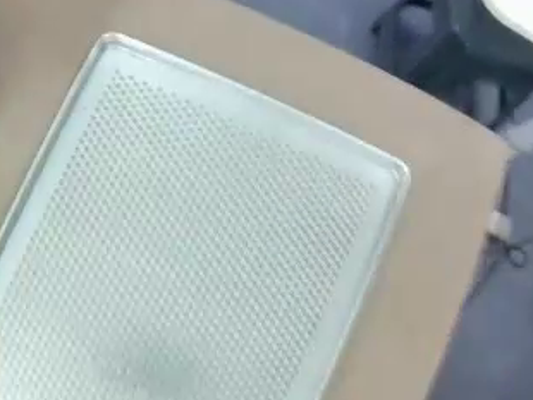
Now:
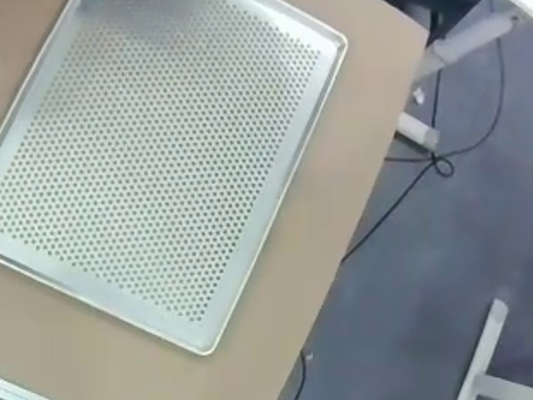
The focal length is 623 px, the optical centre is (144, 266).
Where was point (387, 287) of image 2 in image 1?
[456, 395]
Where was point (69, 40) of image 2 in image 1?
[50, 189]
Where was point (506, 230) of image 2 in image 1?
out of view
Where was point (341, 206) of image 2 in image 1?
[401, 388]
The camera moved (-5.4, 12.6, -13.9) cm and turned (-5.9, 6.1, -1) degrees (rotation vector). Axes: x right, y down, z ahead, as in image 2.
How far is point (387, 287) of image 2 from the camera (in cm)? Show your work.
Match in image 1: (456, 395)
Lens distortion: too large to triangulate
Depth by eye ≈ 162.9 cm
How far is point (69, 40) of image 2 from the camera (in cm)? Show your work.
Match in image 1: (50, 189)
Lens distortion: too large to triangulate
Depth by eye ≈ 65.1 cm
